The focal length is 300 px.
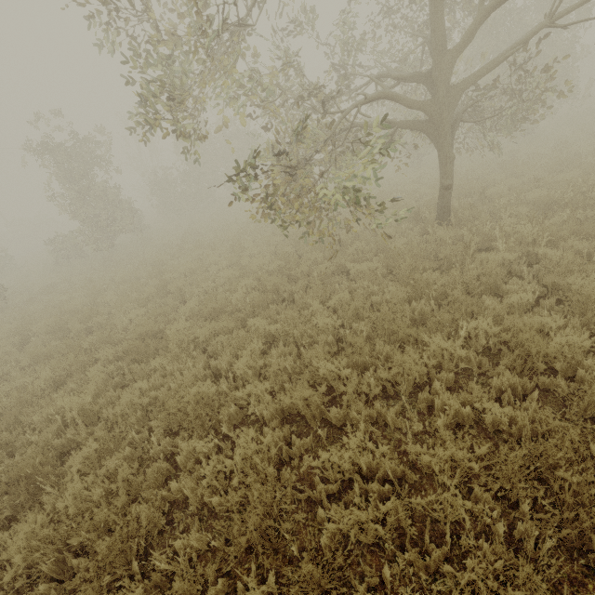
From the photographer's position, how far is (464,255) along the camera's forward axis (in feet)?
21.9

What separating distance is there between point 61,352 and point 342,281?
7.52m

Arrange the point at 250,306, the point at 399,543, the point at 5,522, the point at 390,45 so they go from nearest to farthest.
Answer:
the point at 399,543 < the point at 5,522 < the point at 250,306 < the point at 390,45

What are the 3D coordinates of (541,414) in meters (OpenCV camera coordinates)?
(2.82, 1.35, 3.44)

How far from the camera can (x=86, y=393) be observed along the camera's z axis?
5.73m

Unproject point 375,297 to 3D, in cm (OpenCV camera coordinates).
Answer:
(168, -1, 643)

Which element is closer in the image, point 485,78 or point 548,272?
point 548,272

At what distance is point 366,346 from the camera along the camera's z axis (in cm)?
473

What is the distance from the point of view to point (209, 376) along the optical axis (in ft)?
19.1

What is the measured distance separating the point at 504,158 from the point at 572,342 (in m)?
12.5

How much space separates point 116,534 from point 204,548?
94cm

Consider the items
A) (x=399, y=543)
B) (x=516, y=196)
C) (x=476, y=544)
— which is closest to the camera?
(x=476, y=544)

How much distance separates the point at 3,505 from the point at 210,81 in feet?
23.4

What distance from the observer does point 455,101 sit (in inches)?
284

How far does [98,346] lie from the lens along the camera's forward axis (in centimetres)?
784

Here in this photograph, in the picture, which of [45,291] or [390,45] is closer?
[390,45]

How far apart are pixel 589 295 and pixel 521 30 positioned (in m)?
16.9

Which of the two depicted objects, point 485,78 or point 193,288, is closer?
point 193,288

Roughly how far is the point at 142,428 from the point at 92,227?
15415 mm

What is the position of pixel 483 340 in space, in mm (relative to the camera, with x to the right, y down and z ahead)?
(2768, 642, 4418)

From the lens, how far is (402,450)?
367 centimetres

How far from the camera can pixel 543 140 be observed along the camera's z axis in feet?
45.8

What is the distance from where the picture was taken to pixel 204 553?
3.33 m
